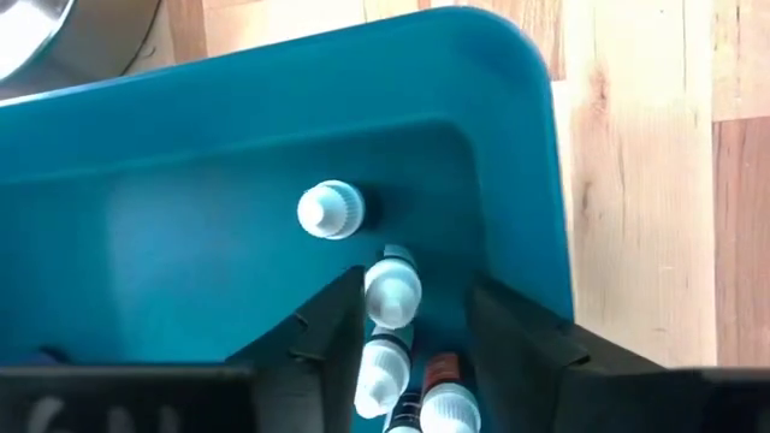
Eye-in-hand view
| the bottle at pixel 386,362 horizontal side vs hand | left |
